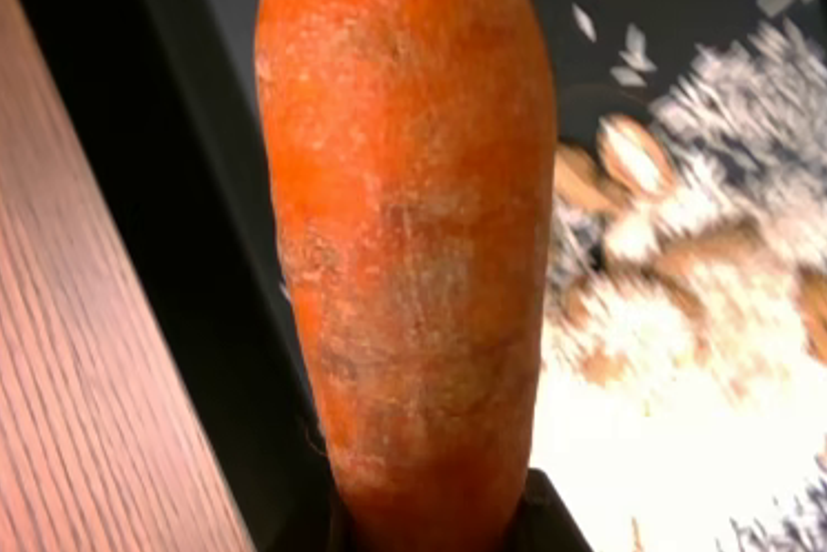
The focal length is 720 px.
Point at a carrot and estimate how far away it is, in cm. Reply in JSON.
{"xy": [406, 92], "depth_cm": 5.8}
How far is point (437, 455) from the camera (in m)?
0.069
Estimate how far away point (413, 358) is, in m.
0.065
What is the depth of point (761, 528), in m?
0.200
